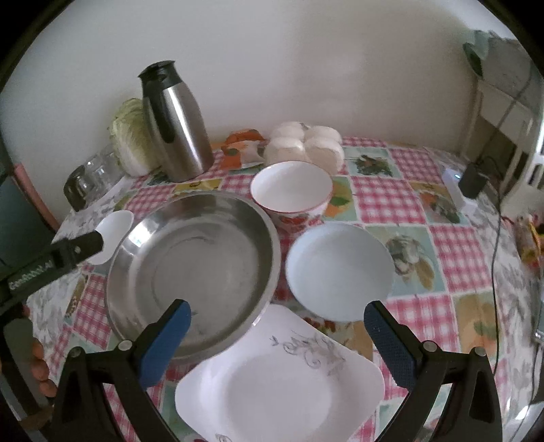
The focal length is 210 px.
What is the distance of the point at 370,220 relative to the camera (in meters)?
0.301

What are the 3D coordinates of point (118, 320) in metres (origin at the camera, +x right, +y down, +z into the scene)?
(-0.182, 0.093, 0.180)

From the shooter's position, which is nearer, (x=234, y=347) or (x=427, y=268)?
(x=234, y=347)

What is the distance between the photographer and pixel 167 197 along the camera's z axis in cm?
39.0

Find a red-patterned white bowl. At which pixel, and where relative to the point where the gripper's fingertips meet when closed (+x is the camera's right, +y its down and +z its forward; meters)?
(291,190), offset (0.023, -0.109, 0.174)

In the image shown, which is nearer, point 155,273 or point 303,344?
point 303,344

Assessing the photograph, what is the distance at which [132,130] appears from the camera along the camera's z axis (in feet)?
1.132

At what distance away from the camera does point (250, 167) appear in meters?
0.413

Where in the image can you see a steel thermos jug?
(177,126)

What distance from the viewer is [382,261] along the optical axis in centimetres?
20.6

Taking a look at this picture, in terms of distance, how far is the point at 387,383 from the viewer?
16.4 cm

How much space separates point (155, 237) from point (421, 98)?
2.251ft

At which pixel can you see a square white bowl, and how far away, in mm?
(114,235), 306 mm

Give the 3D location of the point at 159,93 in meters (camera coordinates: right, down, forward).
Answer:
(-0.190, -0.240, 0.241)

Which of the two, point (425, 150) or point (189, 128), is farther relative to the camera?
point (425, 150)

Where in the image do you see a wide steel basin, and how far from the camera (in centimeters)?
[194, 269], 24.9 centimeters

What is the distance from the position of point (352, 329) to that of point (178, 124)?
17.41 inches

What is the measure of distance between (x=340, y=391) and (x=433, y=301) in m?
0.167

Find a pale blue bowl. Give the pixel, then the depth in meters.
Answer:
(340, 270), 0.233 meters

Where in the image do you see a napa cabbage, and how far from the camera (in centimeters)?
(131, 136), 35.3 centimeters

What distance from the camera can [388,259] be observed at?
0.201m

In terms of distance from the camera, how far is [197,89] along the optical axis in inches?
16.47

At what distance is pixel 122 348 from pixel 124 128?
1.606 ft
